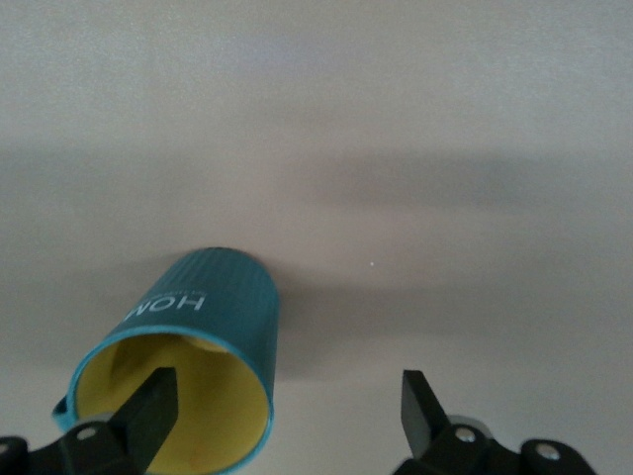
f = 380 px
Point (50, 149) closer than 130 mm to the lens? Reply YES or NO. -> NO
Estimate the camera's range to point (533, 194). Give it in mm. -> 233 mm
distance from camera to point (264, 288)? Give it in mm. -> 224 mm
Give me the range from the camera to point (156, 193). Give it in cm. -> 22.6 cm
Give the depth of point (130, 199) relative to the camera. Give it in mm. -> 226 mm
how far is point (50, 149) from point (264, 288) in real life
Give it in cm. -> 14.5 cm
